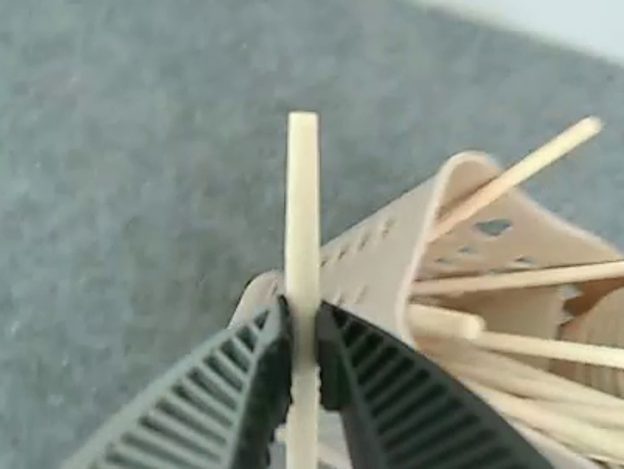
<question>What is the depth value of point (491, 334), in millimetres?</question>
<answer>Around 242 mm.</answer>
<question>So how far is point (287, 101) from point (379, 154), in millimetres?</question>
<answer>Around 64 mm.</answer>
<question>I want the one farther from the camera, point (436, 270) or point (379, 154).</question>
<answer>Point (379, 154).</answer>
